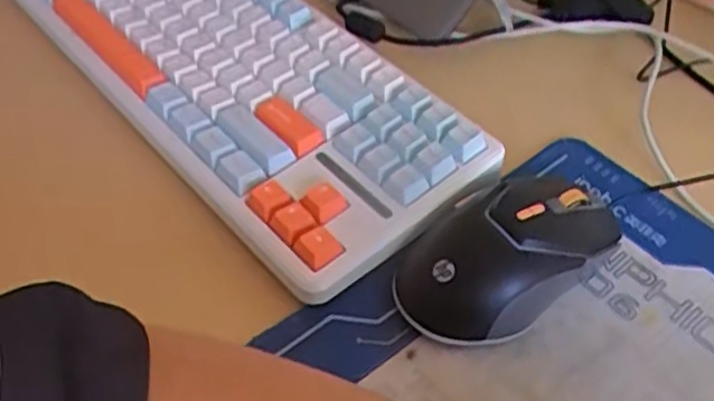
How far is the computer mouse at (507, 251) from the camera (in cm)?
34.2
